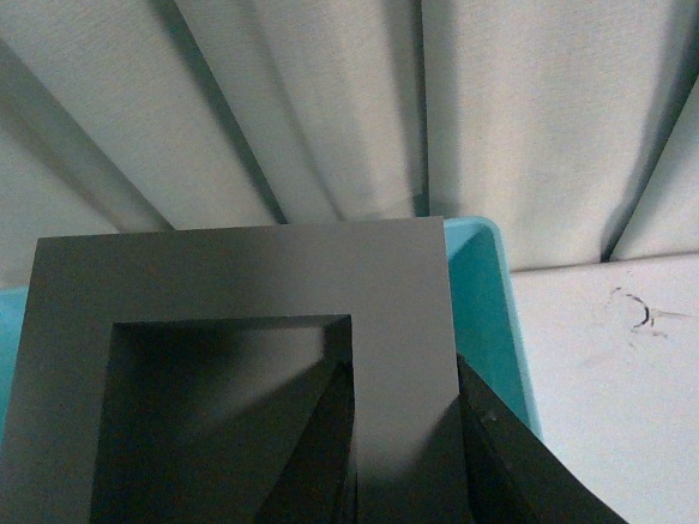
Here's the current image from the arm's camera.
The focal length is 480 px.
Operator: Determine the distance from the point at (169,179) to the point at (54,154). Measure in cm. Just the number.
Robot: 8.1
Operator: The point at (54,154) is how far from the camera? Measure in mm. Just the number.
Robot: 266
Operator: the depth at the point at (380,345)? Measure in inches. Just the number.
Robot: 3.5
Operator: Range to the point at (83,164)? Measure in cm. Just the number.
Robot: 27.0
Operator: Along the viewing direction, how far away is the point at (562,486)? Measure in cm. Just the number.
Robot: 6.5
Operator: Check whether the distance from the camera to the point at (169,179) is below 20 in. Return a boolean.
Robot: true
